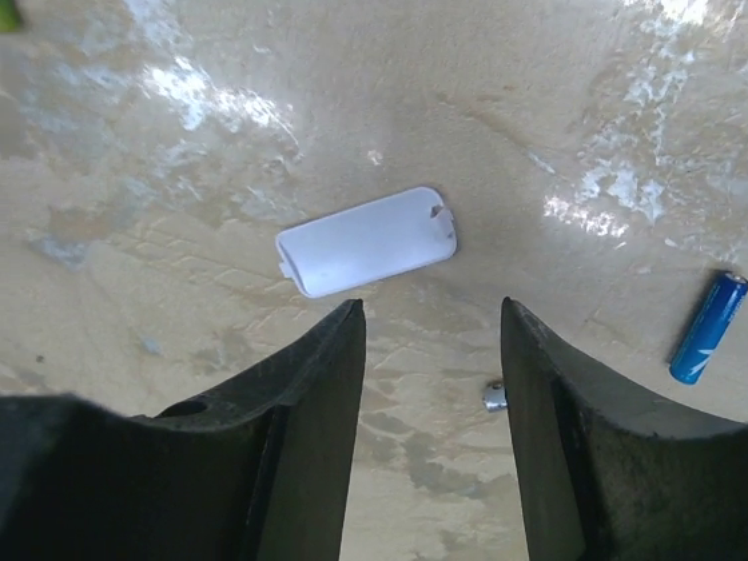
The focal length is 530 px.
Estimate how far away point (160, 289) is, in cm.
19.8
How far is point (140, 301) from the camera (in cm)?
20.1
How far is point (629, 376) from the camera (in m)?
0.200
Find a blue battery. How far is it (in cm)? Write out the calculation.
Location: (708, 326)
Opposite edges: (678, 381), (736, 275)
Size in pixels = sqrt((736 - 678)^2 + (381 - 275)^2) = 121 px
Physical size: about 4.4 cm
Depth = focal length * physical size / size in pixels = 530 * 4.4 / 121 = 19.3 cm
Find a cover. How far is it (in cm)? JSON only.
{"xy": [367, 241], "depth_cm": 18.1}
